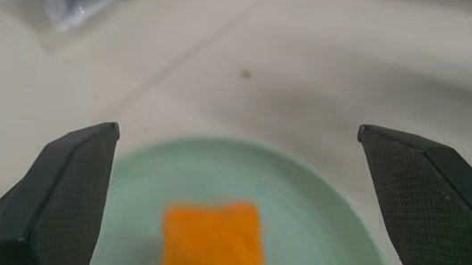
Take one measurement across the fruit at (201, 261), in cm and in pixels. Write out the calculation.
Physical size ≈ 4.8 cm
Endpoints: (162, 261), (264, 261)
Apparent size = 264 - 162 = 102 px
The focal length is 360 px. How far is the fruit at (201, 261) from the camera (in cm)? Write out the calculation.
Depth = focal length · physical size / apparent size = 360 · 4.8 / 102 = 16.9 cm
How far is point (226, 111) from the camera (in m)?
0.313
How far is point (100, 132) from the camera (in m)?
0.089
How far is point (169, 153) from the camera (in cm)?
26.6
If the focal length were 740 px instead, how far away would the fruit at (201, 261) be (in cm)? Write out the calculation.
Depth = focal length · physical size / apparent size = 740 · 4.8 / 102 = 34.8 cm
